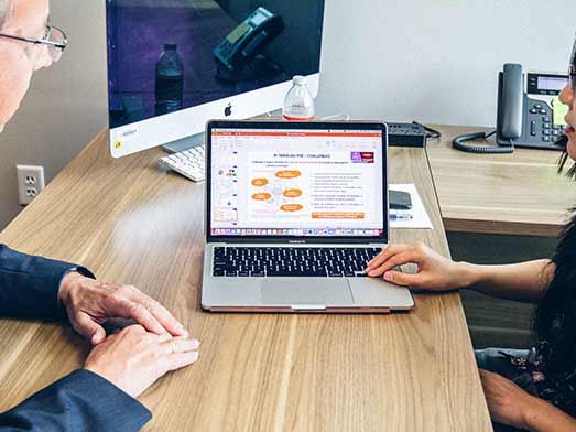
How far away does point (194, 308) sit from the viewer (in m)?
1.30

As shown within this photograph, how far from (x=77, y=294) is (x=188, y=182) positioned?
573 mm

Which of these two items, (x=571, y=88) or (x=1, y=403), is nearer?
(x=1, y=403)

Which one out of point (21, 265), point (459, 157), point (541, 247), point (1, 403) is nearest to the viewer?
point (1, 403)

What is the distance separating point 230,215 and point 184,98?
451 millimetres

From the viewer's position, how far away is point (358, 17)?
220 cm

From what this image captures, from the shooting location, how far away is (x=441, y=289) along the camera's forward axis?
4.50 ft

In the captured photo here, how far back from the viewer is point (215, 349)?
1194 millimetres

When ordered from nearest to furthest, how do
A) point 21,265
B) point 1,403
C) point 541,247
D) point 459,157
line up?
point 1,403 → point 21,265 → point 459,157 → point 541,247

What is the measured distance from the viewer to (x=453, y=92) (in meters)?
2.26

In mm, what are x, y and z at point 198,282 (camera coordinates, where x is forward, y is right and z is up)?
(1376, -147, -109)

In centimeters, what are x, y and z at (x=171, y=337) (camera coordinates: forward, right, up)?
(118, -16, -17)

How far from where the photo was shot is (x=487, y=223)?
1735mm

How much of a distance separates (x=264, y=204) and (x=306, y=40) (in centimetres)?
69

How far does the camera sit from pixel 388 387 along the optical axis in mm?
1125

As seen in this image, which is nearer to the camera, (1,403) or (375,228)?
(1,403)

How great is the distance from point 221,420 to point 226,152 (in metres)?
0.54

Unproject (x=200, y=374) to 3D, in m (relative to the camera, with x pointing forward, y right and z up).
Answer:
(1.14, -0.12, -0.21)

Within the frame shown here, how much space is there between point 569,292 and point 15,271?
87 centimetres

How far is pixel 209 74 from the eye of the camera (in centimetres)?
182

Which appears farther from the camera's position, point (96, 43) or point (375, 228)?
point (96, 43)

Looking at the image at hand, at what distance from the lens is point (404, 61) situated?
224 centimetres

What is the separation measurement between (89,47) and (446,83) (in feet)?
3.22
